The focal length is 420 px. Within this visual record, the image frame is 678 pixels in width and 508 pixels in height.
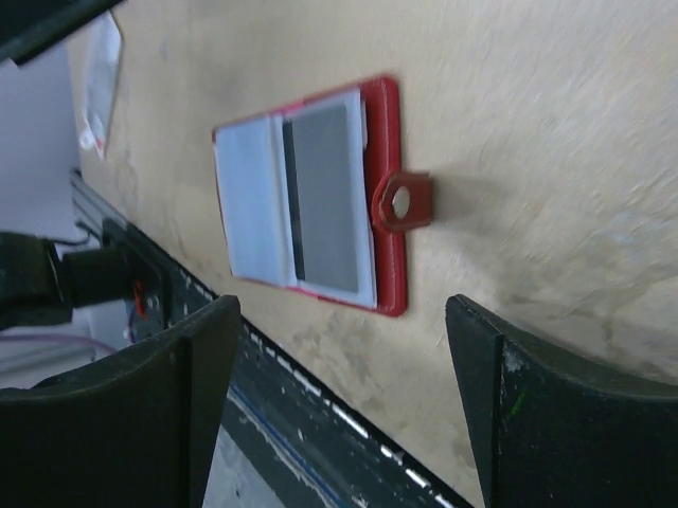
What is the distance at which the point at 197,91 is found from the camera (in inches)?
11.76

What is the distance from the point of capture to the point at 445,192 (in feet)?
0.531

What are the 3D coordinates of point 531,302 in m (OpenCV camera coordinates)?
(0.065, 0.015, 0.144)

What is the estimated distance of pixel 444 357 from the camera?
0.177 metres

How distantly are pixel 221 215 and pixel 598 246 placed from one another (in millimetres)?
233

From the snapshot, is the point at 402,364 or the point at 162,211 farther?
the point at 162,211

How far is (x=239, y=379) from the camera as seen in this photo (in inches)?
12.77

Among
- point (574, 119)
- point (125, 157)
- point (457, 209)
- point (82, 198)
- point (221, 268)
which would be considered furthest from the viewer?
point (82, 198)

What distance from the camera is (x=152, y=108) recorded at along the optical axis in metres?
0.368

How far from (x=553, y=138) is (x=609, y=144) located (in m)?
0.016

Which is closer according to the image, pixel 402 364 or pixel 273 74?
pixel 402 364

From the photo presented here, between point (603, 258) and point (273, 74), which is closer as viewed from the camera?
point (603, 258)

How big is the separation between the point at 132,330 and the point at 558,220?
50.4 cm

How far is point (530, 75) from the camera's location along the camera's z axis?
0.131m

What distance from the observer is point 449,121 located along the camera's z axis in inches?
6.10

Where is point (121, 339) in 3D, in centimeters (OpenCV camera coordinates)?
(-33.8, 12.0, 62.0)

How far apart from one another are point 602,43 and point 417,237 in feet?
0.294

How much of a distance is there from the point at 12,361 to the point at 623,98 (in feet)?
3.180

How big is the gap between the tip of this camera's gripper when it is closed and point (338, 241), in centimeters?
5.4

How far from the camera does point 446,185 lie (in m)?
0.161

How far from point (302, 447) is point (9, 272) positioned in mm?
301

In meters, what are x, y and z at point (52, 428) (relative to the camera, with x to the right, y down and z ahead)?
(-0.039, 0.022, 0.055)

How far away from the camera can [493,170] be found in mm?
146

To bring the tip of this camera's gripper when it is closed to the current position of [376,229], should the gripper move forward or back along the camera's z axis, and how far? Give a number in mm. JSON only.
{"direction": "forward", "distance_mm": 31}

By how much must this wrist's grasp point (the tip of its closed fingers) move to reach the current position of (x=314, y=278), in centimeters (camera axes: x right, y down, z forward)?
(-1.6, -0.6, 6.9)

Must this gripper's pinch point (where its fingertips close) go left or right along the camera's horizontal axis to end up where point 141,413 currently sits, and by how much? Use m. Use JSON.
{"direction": "left", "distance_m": 0.038}

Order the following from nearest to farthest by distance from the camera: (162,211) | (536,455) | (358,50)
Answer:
(536,455) < (358,50) < (162,211)
